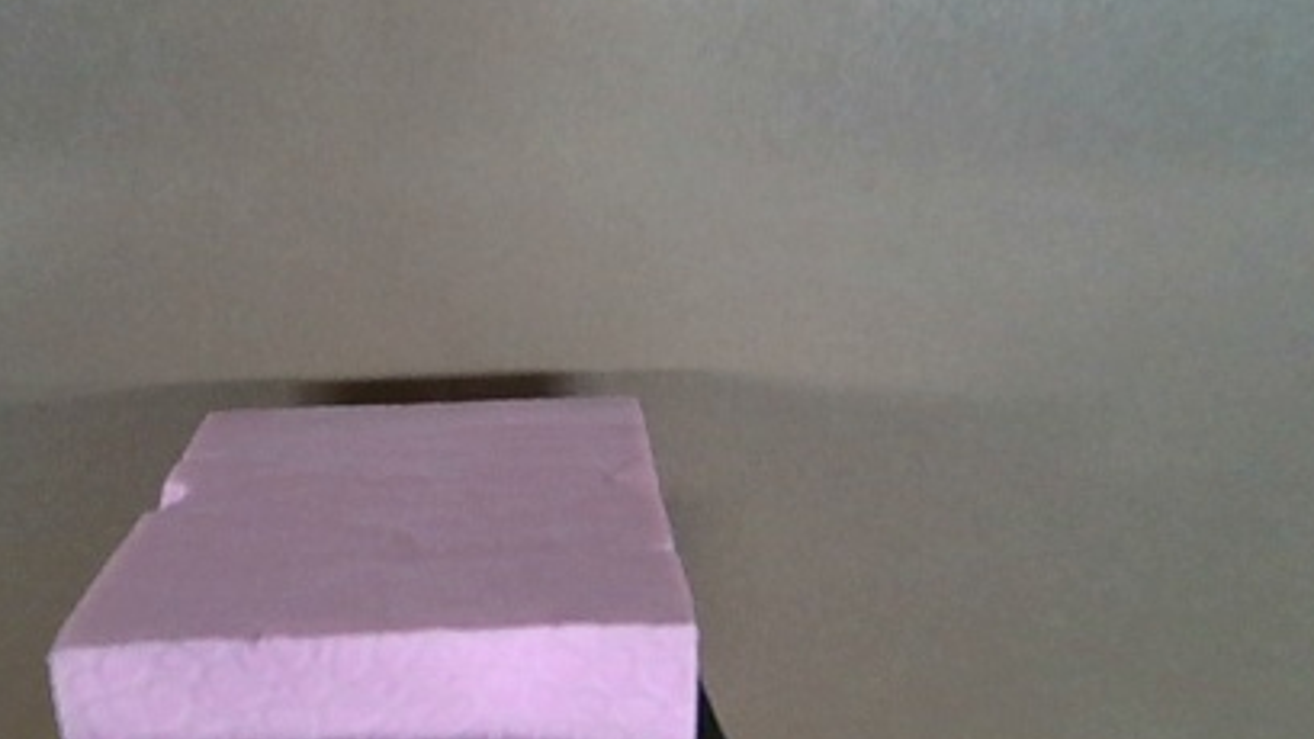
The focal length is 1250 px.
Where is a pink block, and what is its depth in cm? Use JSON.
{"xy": [377, 682], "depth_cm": 10.9}
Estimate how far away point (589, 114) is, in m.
0.176
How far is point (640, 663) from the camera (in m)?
0.110
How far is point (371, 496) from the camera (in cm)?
14.0
